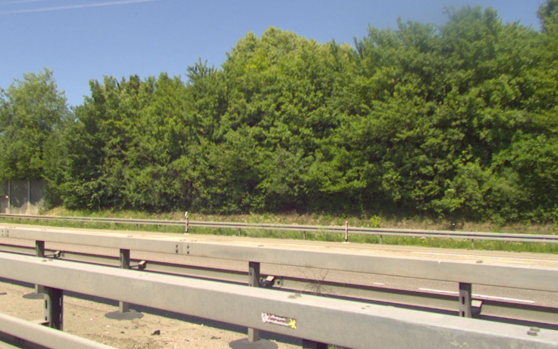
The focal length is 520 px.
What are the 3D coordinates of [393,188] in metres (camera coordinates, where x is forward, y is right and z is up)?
(30.26, 6.22, -0.80)

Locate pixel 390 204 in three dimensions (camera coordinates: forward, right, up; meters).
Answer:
(31.68, 6.34, -1.73)

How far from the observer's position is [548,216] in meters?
27.9

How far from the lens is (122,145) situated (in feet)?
135

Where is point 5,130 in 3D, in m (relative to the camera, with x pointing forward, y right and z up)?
(45.32, -25.68, 4.06)

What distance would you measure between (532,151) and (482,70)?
5.20 m

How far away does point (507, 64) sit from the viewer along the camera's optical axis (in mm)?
29718

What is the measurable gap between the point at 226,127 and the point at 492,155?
16.8 metres

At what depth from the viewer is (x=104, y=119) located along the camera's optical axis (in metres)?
42.6

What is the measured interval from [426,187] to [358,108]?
6.10 m

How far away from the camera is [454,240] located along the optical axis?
2609cm

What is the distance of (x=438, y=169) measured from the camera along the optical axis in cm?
3030

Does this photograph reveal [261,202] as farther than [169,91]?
No

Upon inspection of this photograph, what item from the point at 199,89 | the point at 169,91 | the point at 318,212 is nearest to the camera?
the point at 318,212

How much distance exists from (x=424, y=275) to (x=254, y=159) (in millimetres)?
22887

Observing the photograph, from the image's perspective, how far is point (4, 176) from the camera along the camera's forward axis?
4521 centimetres

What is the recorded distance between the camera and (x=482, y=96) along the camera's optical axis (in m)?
30.0

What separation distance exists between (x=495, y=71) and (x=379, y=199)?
9069 millimetres

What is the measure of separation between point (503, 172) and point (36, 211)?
3854 cm

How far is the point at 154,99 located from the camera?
1692 inches

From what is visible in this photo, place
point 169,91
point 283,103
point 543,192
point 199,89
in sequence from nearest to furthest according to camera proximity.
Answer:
point 543,192 < point 283,103 < point 199,89 < point 169,91

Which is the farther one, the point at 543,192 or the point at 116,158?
the point at 116,158

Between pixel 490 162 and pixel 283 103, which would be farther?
pixel 283 103
